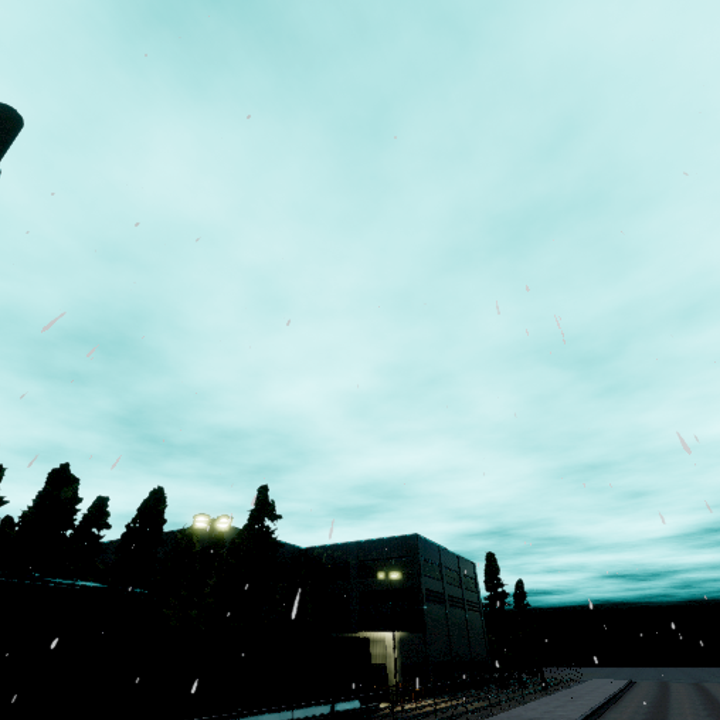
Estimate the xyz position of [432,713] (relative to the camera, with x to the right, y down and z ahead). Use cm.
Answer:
(481, 2429, 3115)

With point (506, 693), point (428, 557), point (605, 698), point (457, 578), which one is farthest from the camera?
point (457, 578)

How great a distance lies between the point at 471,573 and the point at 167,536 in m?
44.9

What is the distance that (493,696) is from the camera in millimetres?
42672

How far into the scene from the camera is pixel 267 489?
1418 inches

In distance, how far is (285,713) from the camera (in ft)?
54.7

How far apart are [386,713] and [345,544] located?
2783 centimetres

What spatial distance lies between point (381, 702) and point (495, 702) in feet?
29.2

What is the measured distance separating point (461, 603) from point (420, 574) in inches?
599

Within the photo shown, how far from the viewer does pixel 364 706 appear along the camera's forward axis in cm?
2081

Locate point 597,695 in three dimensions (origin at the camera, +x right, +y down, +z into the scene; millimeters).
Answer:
(22476, 32672, 44609)

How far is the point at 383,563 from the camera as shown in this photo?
54818 mm

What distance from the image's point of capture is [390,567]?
54190 mm

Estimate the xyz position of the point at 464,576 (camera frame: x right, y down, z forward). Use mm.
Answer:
(14866, 32393, 66788)

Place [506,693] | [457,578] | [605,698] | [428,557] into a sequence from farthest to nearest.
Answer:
[457,578], [428,557], [506,693], [605,698]

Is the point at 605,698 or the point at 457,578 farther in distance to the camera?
the point at 457,578

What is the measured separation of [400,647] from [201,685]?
35.3 metres

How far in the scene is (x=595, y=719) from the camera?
1201 inches

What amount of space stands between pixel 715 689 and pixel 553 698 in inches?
1037

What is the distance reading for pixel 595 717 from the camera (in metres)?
31.0

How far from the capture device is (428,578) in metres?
54.4
